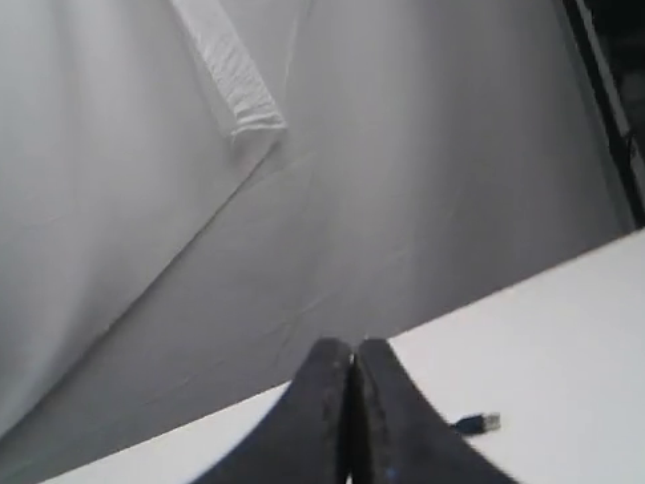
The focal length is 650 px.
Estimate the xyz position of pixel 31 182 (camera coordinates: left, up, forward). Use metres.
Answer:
(0.470, 0.096, 1.082)

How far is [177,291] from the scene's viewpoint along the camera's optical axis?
3.806 ft

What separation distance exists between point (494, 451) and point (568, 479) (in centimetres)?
6.4

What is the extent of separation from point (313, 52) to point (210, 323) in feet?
1.656

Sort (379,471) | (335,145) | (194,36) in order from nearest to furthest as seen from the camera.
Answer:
(379,471) → (194,36) → (335,145)

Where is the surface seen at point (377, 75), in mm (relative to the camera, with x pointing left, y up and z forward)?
(-88, 270, 1058)

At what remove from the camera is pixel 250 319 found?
1186 mm

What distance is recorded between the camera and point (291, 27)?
3.387ft

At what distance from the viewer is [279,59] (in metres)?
1.046

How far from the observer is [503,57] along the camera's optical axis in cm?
105.4

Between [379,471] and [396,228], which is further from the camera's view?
[396,228]

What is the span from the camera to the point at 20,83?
1.035 metres

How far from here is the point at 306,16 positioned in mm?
1028

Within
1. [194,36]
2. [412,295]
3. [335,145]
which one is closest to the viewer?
[194,36]

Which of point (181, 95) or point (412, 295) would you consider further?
point (412, 295)

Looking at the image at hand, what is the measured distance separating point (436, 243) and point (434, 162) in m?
0.145

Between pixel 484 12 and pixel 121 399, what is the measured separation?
3.013 feet

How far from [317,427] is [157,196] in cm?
106.0

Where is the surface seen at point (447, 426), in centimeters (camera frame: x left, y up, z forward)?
(-1.6, -2.4, 8.4)

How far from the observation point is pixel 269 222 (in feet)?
3.713

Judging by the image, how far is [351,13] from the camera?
1.029m

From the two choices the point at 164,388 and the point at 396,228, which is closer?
the point at 396,228

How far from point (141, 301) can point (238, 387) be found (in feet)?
0.788
